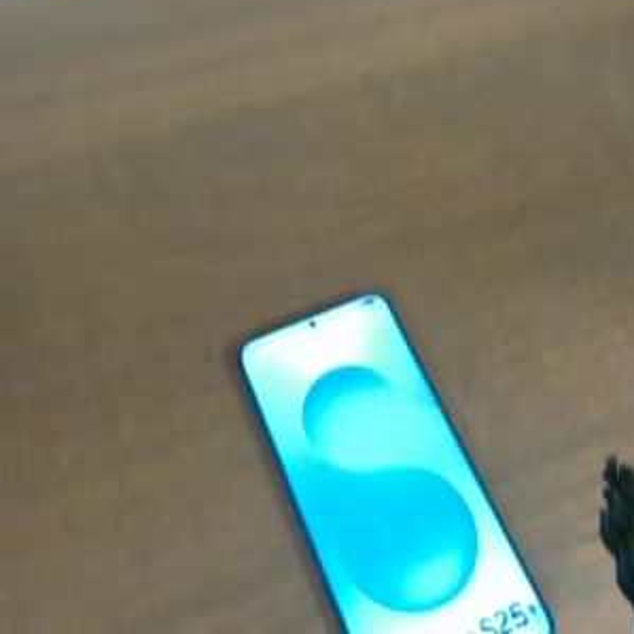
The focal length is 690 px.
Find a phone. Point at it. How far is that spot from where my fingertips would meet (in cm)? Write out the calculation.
Where the fingertips would meet: at (299, 497), depth ~ 9.5 cm
Phone: at (416, 552), depth ~ 27.3 cm
Ahead = object depth - fingertip depth = 27.3 - 9.5 = 17.8 cm
Right of the fingertips ~ 4.5 cm
Down from the fingertips ~ 8.5 cm
Distance = sqrt(ahead**2 + right**2 + down**2) = sqrt(17.8**2 + 4.5**2 + 8.5**2) = 20.2 cm
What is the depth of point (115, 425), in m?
0.31
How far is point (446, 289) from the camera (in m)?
0.34
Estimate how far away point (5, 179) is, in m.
0.37
